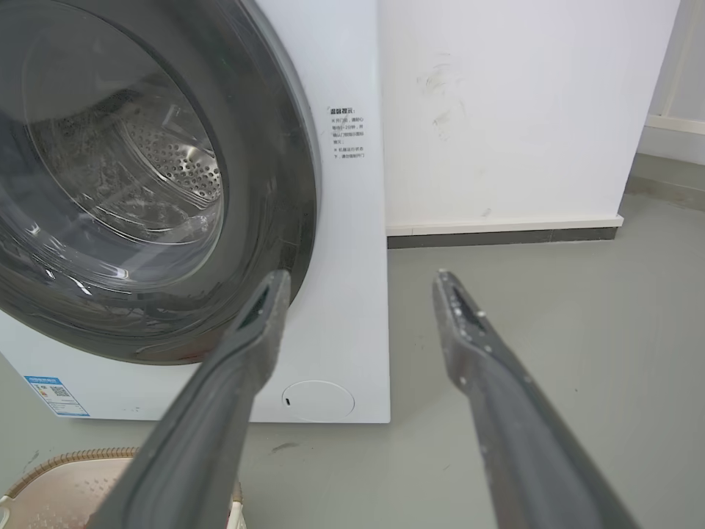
<question>If I'm looking through this camera, how far away is the spot at <235, 40> (cm)? Roughly is fine. Answer in a sentence.</question>
<answer>The estimated depth of the spot at <235, 40> from the camera is 26 cm.</answer>
<question>Can you tell how far the spot at <620, 480> is from the camera (cm)? Roughly is fine. Answer in a sentence.</question>
<answer>The estimated depth of the spot at <620, 480> from the camera is 50 cm.</answer>
<question>Nearer to camera: the spot at <452, 253>, or the spot at <466, 117>? Answer in a sentence.</question>
<answer>Weighing the spot at <452, 253> against the spot at <466, 117> for camera distance, the nearer is the spot at <466, 117>.</answer>
